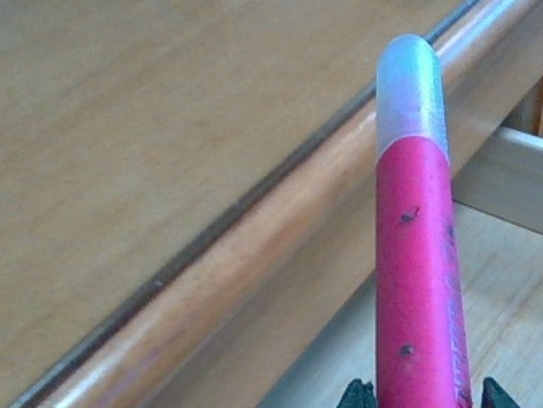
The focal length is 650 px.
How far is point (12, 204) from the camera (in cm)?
19.5
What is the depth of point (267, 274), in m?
0.189
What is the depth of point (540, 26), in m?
0.334
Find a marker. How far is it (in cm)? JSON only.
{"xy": [417, 373], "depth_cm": 9.5}
